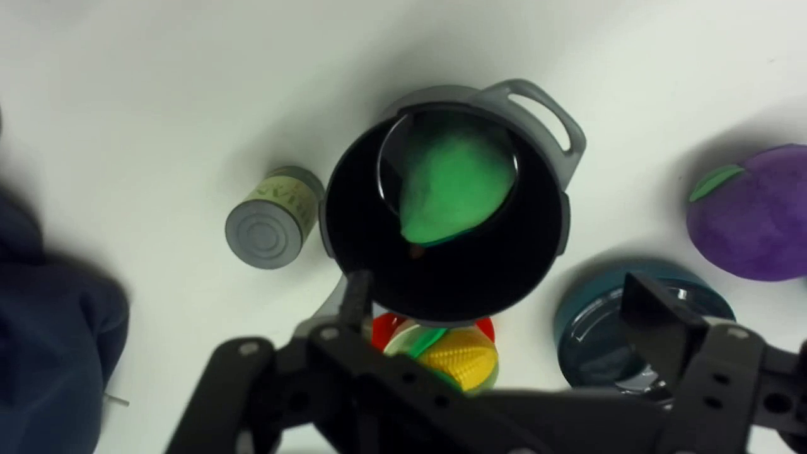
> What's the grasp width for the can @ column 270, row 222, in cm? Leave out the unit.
4.1
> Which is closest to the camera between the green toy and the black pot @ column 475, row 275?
green toy
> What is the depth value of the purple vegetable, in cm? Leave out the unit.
24.3
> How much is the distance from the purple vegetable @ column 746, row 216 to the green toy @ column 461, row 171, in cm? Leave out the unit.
15.4
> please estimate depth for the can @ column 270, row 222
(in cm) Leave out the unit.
25.0
